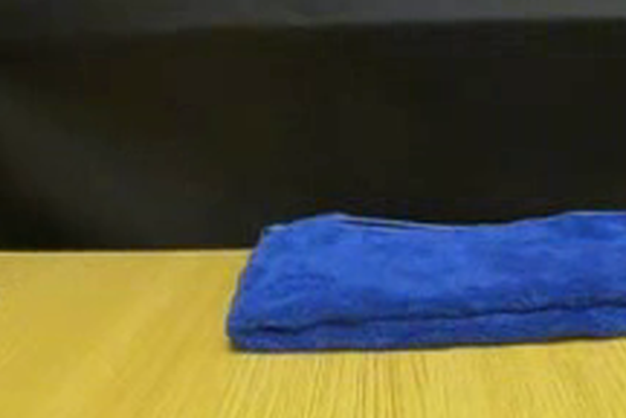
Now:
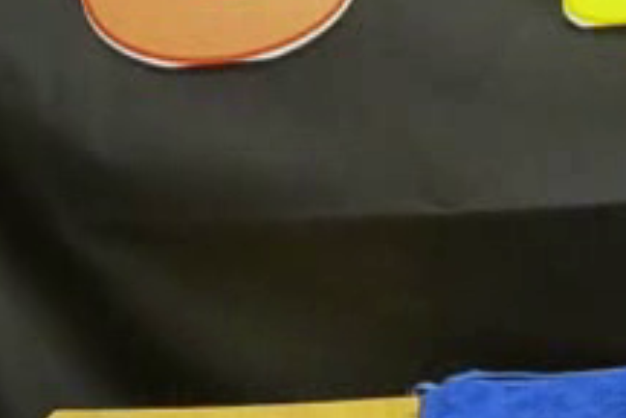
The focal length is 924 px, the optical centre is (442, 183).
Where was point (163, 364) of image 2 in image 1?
[6, 193]
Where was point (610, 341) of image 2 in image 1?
[506, 194]
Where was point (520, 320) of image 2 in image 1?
[399, 164]
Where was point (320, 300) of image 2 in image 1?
[172, 134]
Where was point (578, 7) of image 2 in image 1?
out of view
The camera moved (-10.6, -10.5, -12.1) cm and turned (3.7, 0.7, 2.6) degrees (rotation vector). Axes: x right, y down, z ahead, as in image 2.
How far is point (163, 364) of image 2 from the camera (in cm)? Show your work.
Match in image 1: (6, 193)
Lens distortion: too large to triangulate
Depth by eye: about 82.3 cm
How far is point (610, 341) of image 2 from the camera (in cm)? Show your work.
Match in image 1: (506, 194)
Lens distortion: too large to triangulate
Depth by eye: about 78.3 cm
